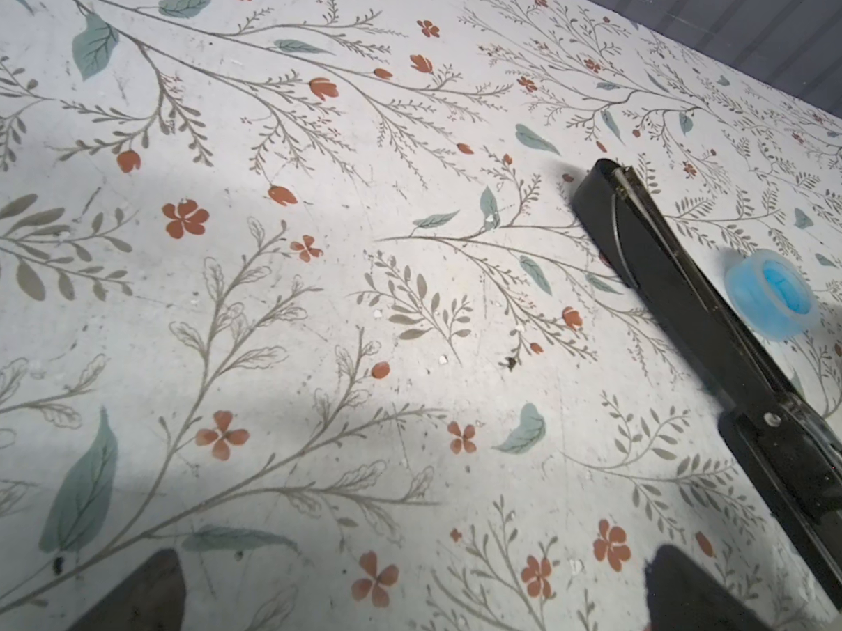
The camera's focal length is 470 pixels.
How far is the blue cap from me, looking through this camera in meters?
0.270 m
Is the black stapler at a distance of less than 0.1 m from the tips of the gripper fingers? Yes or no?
No
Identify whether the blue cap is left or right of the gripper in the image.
Right
